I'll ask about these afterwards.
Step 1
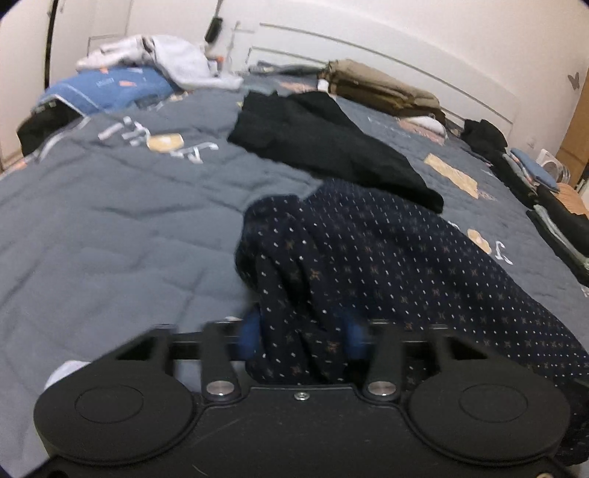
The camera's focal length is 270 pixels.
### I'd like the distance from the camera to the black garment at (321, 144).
The camera is 407 millimeters from the black garment at (321, 144).

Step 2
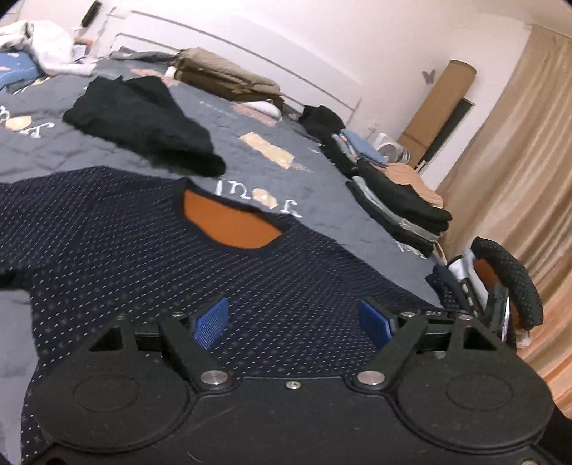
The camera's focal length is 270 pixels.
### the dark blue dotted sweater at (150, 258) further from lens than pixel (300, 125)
No.

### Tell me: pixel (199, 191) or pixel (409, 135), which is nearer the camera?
Pixel (199, 191), I think.

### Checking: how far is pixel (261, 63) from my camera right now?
It's about 1416 millimeters away.

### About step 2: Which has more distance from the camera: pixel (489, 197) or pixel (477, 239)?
Pixel (489, 197).

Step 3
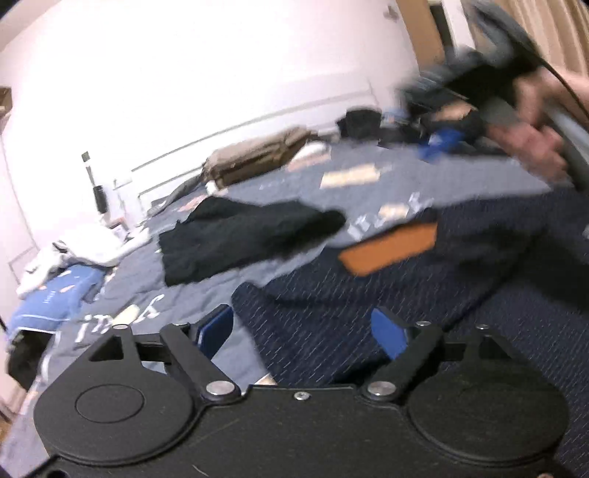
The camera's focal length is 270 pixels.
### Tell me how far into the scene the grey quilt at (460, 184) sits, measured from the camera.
That's 569 millimeters.

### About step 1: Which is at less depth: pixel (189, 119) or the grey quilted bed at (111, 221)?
The grey quilted bed at (111, 221) is the nearer one.

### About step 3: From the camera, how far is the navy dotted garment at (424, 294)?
Roughly 265 millimeters.

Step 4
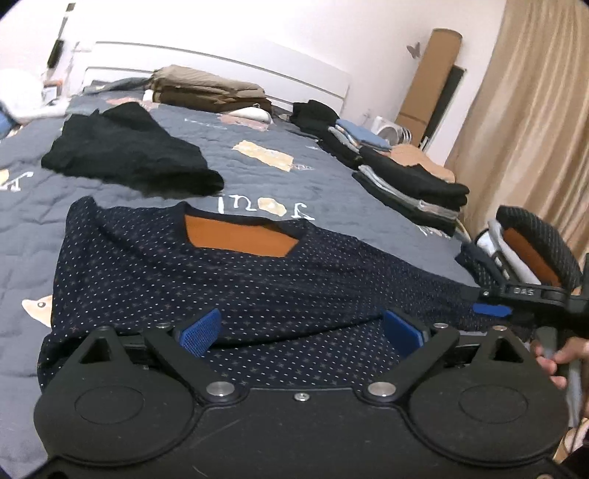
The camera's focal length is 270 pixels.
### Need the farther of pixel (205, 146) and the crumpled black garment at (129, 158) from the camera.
Pixel (205, 146) lies farther out.

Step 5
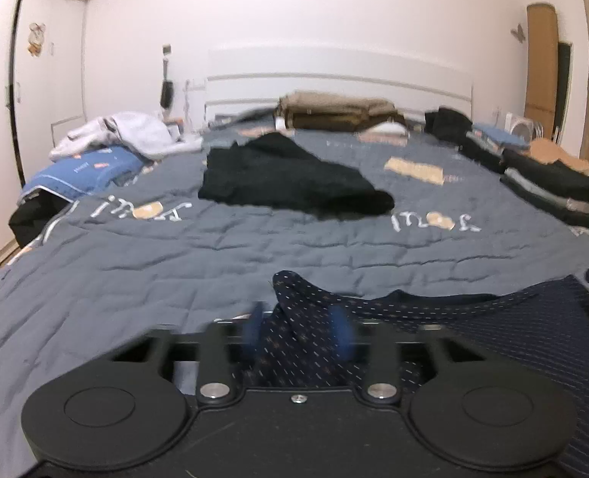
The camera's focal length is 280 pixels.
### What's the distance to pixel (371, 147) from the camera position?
It's roughly 1062 millimeters from the lens.

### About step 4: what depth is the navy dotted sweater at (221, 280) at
Estimated at 257 millimeters.

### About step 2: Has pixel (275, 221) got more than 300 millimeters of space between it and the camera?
Yes.

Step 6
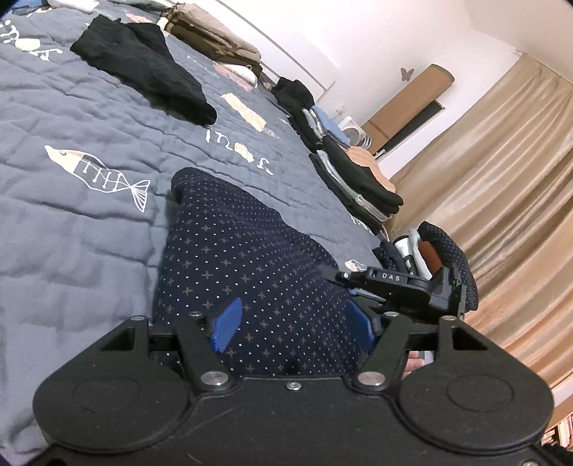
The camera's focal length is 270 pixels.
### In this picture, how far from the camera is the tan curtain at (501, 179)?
Roughly 1300 millimeters from the viewpoint.

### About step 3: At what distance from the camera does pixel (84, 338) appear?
372 millimeters or so.

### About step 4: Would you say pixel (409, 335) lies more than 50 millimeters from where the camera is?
Yes.

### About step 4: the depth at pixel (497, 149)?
About 1277 millimeters.

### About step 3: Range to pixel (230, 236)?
528 millimeters from the camera.

